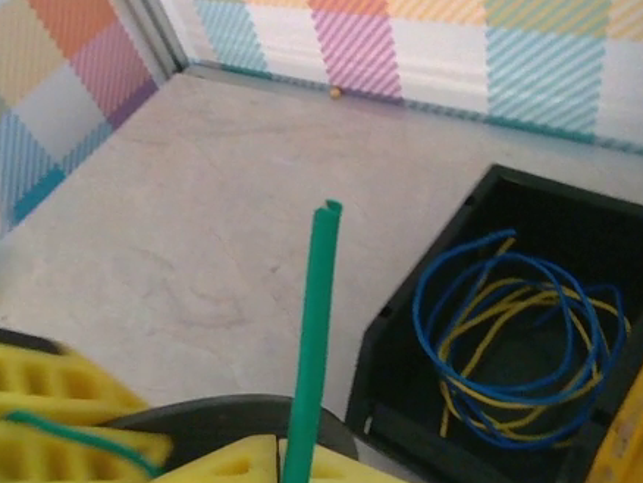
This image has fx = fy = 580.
Q1. Camera distance of the spot at pixel [608, 262]?
A1. The spot at pixel [608, 262] sits about 349 mm away.

Q2. How far is the spot at pixel [41, 47] from me, looking through this camera?
A2. About 621 mm.

Q3. Camera-to-spot at pixel [492, 179] range?
A3. Somewhere near 360 mm.

Q4. distance camera the spot at pixel [402, 172]
A4. 496 mm.

Q5. Can you tell if the spot at pixel [143, 425] is more than 100 mm away from the camera? (yes/no)
A5. yes

